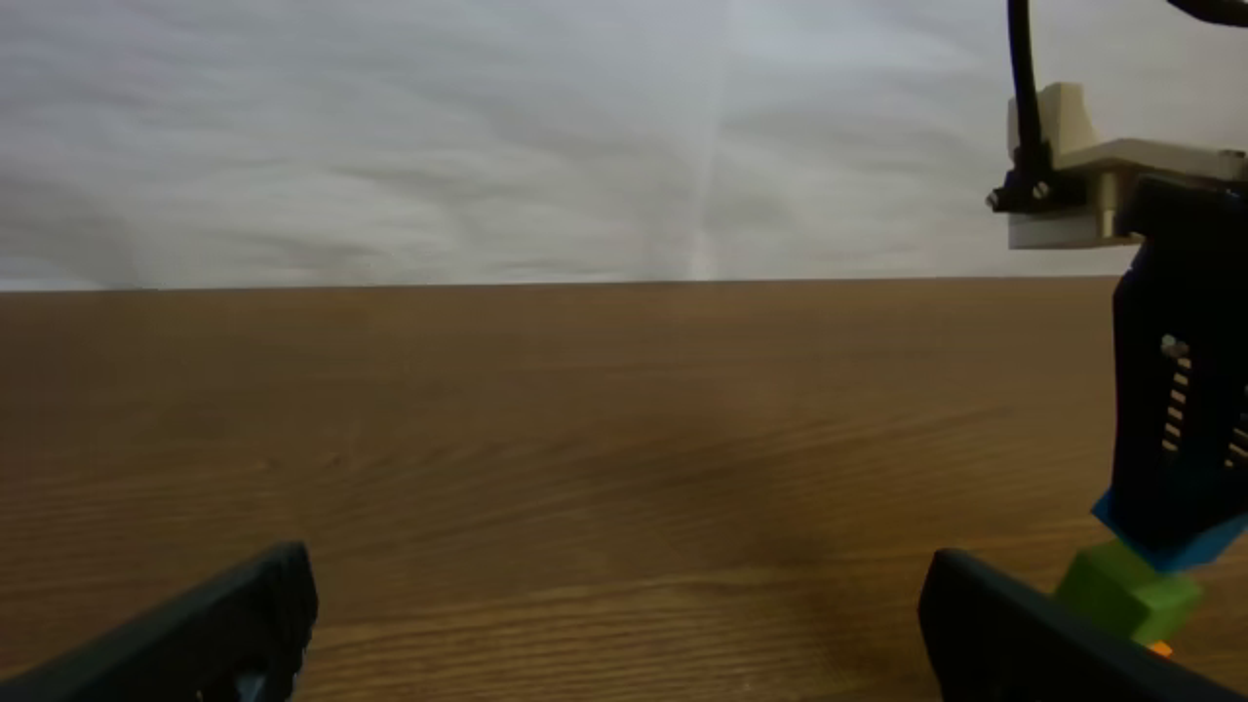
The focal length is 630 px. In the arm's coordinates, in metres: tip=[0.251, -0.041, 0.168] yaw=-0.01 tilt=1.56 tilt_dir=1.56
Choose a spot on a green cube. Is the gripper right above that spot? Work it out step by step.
Green cube: pixel (1133, 601)
Going straight down, the gripper lands: below the image
Offset right in the image ≈ 0.183 m
Offset up in the image ≈ 0.097 m
Image right, in the arm's axes = (cos(yaw), sin(yaw)) = (cos(-0.01), sin(-0.01)) = (1.000, -0.010)
Image up, in the arm's axes = (-sin(yaw), cos(yaw)) = (0.010, 1.000)
Move = offset right * image right + offset up * image up = 0.183 * (1.000, -0.010) + 0.097 * (0.010, 1.000) = (0.184, 0.095) m
Target = tip + move = (0.251, -0.041) + (0.184, 0.095) = (0.435, 0.054) m
Length of the move = sqrt(0.184^2 + 0.095^2) = 0.207 m
Lined up (within 0.02 m)? 0.207 >= 0.02, so no
